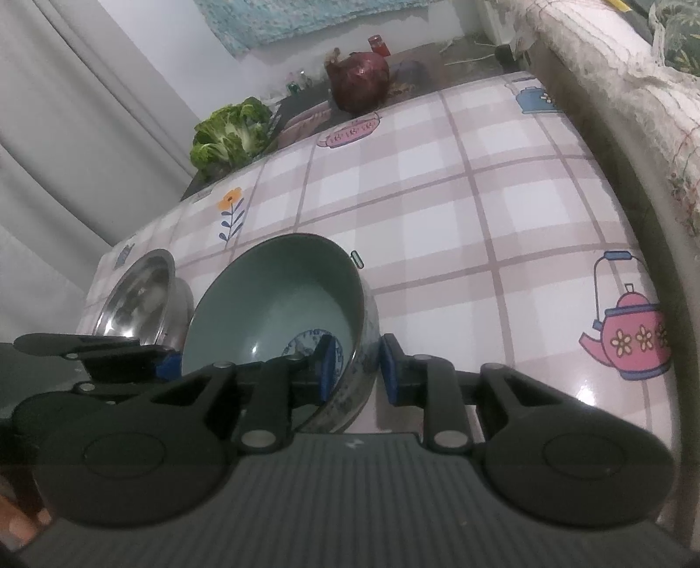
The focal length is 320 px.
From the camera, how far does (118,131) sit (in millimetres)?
1225

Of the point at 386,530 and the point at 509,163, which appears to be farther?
the point at 509,163

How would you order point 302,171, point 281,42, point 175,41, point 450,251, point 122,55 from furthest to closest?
point 281,42, point 175,41, point 122,55, point 302,171, point 450,251

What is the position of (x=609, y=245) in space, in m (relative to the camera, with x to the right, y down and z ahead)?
(0.147, -0.011, 0.147)

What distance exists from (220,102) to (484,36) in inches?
59.86

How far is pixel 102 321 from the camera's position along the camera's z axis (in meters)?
0.278

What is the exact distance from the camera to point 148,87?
3.981 ft

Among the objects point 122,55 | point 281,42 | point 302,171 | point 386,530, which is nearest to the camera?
point 386,530

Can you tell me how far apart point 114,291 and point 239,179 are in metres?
0.205

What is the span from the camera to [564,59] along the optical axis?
20.2cm

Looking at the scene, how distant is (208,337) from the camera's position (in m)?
0.165

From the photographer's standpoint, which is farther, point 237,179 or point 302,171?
point 237,179

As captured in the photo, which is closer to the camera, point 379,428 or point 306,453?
point 306,453

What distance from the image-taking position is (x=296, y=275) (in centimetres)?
18.1

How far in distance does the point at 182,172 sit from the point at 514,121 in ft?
5.859

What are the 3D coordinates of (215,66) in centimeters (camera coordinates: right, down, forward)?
(-82.6, -116.8, 152.2)

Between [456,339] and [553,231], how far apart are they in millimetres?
87

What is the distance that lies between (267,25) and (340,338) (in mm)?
1946

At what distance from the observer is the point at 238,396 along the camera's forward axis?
3.31 inches

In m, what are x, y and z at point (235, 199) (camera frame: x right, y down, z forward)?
(-0.141, -0.077, 0.357)

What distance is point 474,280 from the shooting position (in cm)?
17.4

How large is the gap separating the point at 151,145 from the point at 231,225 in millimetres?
1544

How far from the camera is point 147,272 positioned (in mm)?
288
